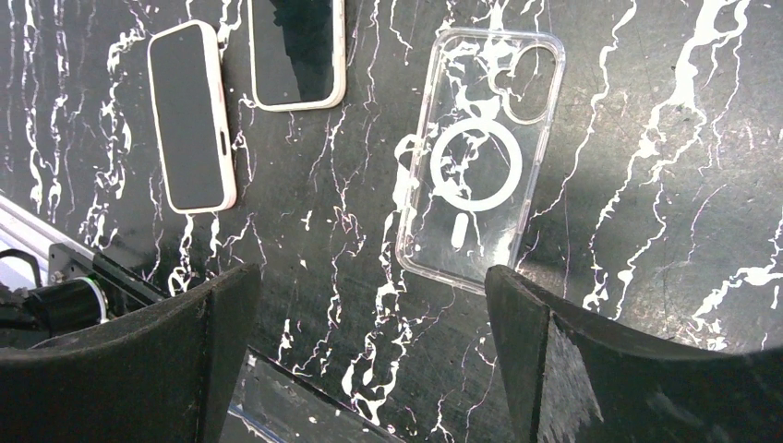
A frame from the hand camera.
In this image, how far are the gripper's fingertips from the phone case seen at (x=479, y=142)? (Unit: cm) Round it. Number only.
13
